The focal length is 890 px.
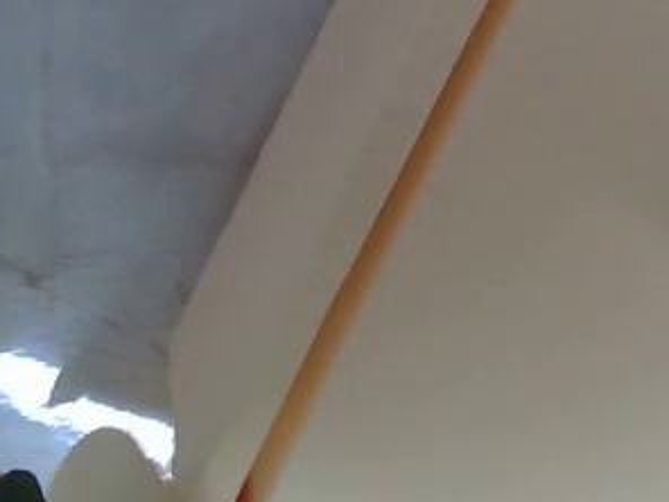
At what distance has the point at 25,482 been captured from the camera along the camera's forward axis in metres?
0.097

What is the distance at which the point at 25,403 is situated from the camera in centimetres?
13.3

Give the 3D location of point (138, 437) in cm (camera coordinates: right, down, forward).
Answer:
(-2.8, 2.7, 13.9)

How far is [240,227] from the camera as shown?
122 millimetres

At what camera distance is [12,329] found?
129mm

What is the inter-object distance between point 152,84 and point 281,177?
24 millimetres

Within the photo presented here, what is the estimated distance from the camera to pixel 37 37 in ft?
0.384

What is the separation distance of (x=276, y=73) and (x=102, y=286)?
3.8 cm

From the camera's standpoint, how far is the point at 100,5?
117 mm

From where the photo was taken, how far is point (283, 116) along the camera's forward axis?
12.5 centimetres

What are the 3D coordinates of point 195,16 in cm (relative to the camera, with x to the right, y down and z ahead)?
(-1.8, -3.1, 12.0)

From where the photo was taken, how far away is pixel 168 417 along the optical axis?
5.46 inches

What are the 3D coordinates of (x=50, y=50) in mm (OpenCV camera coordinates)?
(-36, -26, 118)

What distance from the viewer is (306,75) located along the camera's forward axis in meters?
0.121
